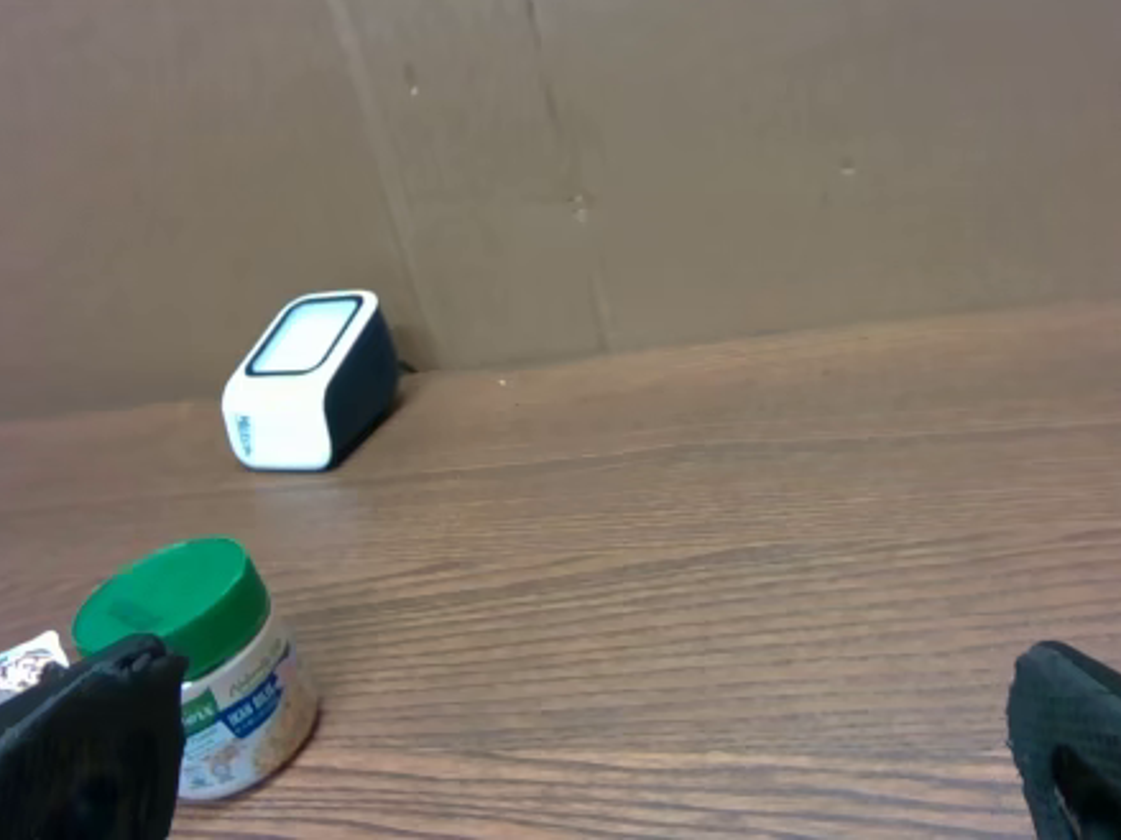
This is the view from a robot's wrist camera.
Operator: Need to know the nearer one: the label at 246,703 or the white barcode scanner at 307,397.
Robot: label
Operator: 69 millimeters: is the white barcode scanner at 307,397 wider than that?
Robot: Yep
Operator: Please tell me the depth of the jar at 190,596 as seen from the camera. Give it in millimetres. Just the number.
Robot: 313
